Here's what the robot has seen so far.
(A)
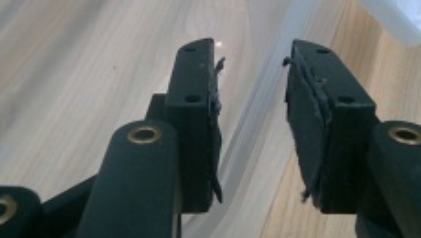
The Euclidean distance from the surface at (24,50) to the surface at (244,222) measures 7.2 inches.
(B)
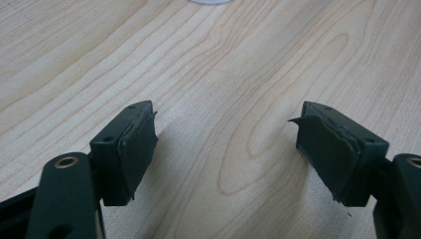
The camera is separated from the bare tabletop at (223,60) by 5.0 inches.
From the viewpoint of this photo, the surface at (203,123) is 4.3 inches away.
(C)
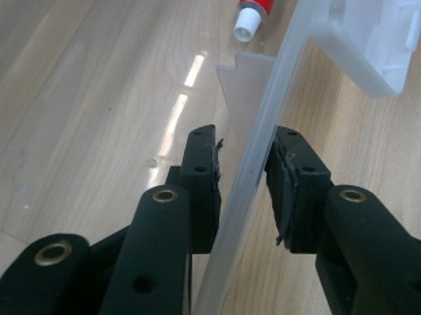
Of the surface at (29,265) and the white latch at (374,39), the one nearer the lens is the surface at (29,265).
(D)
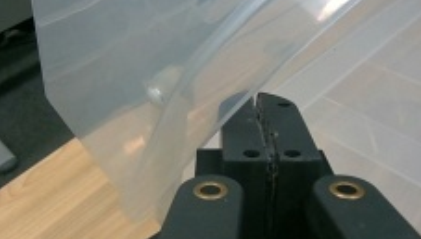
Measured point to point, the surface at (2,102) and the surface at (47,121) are 10.3 inches apart.
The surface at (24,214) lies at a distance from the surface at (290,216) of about 13.4 inches.
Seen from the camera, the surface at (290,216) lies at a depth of 3.4 inches.
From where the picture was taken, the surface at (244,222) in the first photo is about 7.2 inches away.
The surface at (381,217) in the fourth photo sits 2.6 inches from the camera.
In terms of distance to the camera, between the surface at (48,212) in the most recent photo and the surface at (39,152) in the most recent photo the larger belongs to the surface at (39,152) in the most recent photo.
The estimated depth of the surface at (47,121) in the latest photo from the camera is 59.3 inches.
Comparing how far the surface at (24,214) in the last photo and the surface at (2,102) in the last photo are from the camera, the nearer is the surface at (24,214) in the last photo.
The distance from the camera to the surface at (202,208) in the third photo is 3.3 inches.
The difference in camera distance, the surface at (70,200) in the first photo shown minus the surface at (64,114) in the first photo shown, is -6.3 inches.
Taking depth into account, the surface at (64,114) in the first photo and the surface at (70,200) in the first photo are 6.7 inches apart.
